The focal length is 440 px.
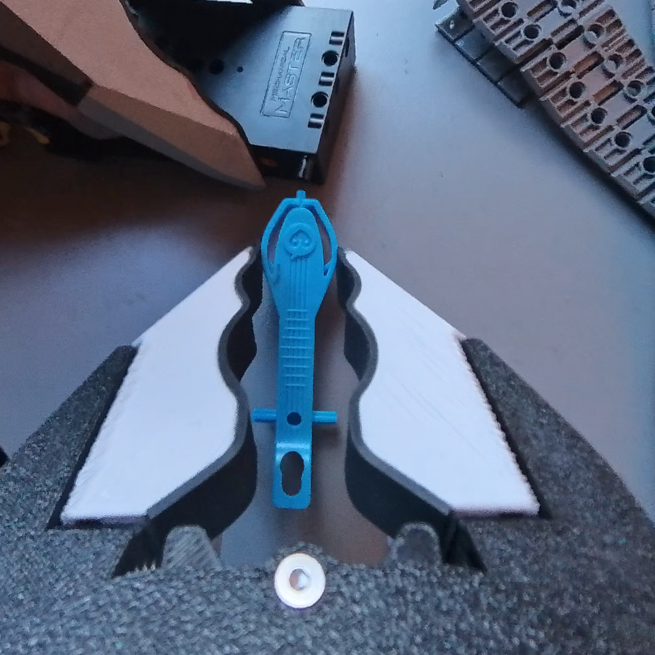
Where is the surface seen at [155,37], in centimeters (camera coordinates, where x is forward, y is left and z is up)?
(15.5, 6.5, 11.0)

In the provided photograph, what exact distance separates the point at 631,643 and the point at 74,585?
2.59 inches

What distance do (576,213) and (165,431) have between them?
0.152 metres

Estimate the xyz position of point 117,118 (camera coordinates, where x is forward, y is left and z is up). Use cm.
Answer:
(11.6, 5.9, 5.9)

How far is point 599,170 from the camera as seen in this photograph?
0.519ft

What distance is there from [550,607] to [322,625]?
0.028 metres

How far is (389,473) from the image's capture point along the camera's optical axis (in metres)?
0.071

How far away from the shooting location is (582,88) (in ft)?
0.501

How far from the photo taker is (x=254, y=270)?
124mm

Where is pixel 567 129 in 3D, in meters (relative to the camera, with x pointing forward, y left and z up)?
(0.152, -0.082, 0.069)

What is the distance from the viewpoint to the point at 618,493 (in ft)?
0.232

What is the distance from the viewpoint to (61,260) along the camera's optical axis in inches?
6.81

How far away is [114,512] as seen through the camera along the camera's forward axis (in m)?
0.063

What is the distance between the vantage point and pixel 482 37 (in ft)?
0.546

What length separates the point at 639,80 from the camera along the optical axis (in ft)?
0.499
